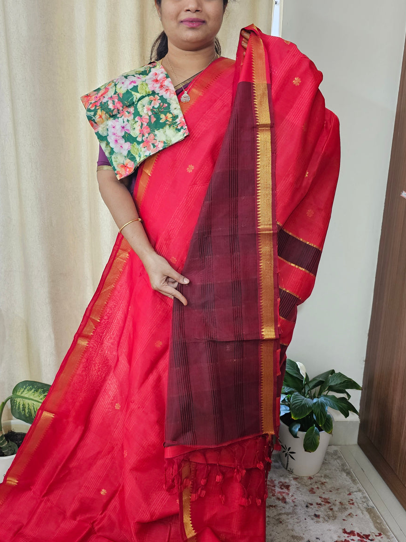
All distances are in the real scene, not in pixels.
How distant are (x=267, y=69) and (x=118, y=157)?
0.39 m

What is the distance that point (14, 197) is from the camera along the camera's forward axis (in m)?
1.63

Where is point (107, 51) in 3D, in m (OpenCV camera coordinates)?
(-0.29, -0.67, 1.58)

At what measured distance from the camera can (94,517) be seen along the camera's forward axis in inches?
53.5

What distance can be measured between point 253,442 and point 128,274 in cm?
52

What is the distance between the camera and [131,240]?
1.22m

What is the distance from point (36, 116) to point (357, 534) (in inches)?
61.4

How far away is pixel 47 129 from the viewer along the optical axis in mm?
1609

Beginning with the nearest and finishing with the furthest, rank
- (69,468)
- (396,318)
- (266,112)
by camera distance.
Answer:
(266,112), (69,468), (396,318)

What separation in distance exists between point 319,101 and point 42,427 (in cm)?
109

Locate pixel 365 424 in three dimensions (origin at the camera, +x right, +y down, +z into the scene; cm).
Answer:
(58, 55, 188)

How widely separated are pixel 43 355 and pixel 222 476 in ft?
2.71

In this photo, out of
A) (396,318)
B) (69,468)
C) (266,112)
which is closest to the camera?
(266,112)

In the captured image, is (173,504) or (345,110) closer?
(173,504)

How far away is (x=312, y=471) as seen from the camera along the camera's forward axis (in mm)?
1741

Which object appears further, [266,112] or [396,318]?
[396,318]

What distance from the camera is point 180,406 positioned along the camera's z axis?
3.91 feet

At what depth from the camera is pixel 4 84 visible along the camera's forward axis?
1.53m

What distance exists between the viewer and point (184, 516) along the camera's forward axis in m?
1.24

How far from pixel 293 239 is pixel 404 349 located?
66cm

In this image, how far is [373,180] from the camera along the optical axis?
67.5 inches

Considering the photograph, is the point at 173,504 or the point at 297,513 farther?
the point at 297,513

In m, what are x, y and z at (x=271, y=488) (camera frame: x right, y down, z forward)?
(0.22, 0.70, 1.69)
